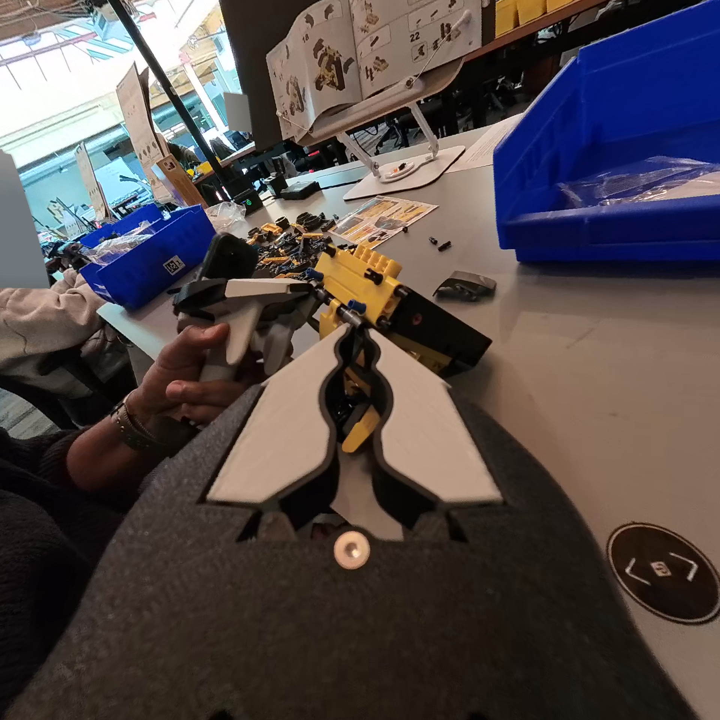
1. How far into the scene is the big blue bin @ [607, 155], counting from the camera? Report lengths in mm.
364 millimeters.
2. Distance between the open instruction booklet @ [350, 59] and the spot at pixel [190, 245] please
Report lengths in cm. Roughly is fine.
Roughly 51 centimeters in a straight line.
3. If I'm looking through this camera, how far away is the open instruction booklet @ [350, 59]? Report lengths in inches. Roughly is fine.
Approximately 18 inches.
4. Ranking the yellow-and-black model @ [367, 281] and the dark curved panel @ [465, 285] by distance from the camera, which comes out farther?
The dark curved panel, by depth.
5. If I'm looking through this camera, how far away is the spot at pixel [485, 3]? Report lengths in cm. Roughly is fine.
That's 37 centimeters.
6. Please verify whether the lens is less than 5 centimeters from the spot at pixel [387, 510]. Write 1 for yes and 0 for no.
0
